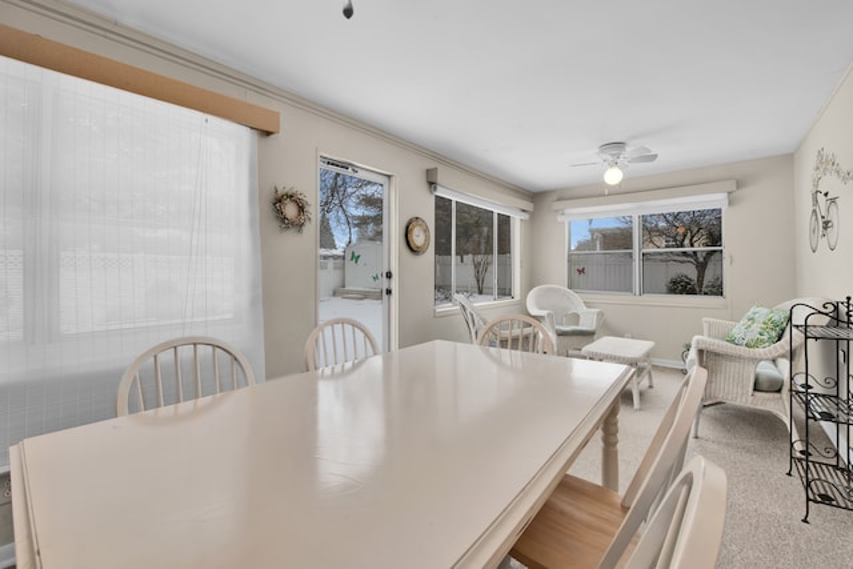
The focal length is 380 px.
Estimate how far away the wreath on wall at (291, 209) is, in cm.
257.7
